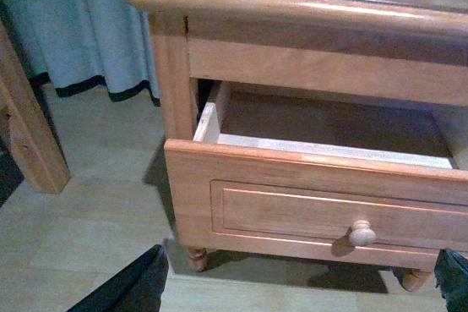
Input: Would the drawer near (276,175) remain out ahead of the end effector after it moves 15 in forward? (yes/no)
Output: no
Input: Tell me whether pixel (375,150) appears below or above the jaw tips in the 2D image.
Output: above
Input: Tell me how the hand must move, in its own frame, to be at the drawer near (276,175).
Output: left by 0.1 in, down by 2.8 in, forward by 7.5 in
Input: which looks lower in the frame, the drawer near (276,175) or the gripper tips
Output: the gripper tips
